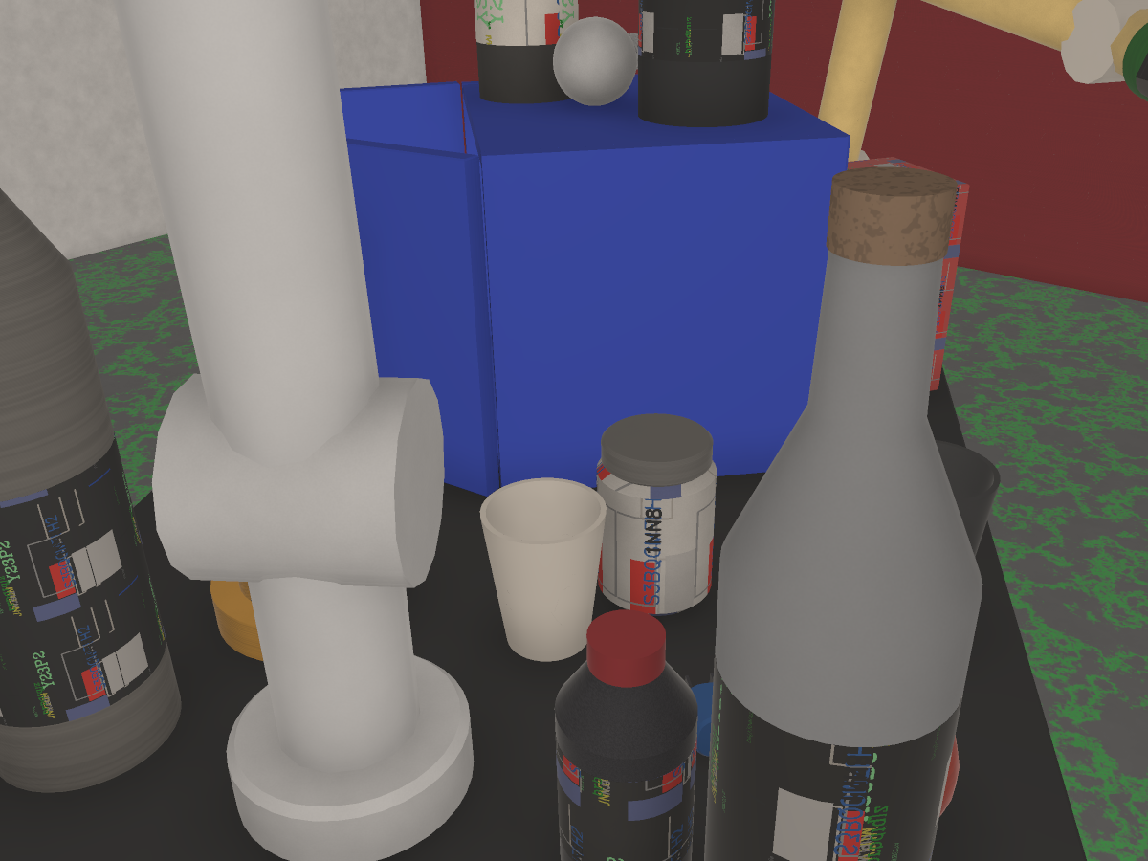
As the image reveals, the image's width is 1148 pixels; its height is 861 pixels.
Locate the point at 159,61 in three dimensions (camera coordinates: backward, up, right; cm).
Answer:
(-30.7, 10.9, -12.2)

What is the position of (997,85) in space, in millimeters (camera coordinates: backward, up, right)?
(-3149, 1041, 1278)

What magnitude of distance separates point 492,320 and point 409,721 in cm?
28.0

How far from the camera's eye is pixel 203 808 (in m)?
0.47

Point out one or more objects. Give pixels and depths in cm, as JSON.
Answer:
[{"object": "bottle", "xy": [849, 568], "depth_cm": 27.8}, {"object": "cup", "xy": [548, 570], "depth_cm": 52.3}]

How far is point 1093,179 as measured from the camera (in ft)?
10.07

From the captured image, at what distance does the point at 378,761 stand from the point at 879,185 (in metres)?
0.32

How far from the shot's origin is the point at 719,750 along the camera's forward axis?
0.33 m

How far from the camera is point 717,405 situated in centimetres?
70.7

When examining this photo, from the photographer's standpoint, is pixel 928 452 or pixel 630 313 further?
pixel 630 313

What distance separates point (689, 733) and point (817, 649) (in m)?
0.13

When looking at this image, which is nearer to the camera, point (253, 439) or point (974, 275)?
point (253, 439)

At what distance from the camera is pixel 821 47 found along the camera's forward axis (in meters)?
3.46

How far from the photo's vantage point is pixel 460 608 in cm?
60.3

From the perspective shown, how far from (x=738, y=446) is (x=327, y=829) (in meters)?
0.40

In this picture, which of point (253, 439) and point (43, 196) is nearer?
point (253, 439)

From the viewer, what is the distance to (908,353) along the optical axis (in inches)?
10.44

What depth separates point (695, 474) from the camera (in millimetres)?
554
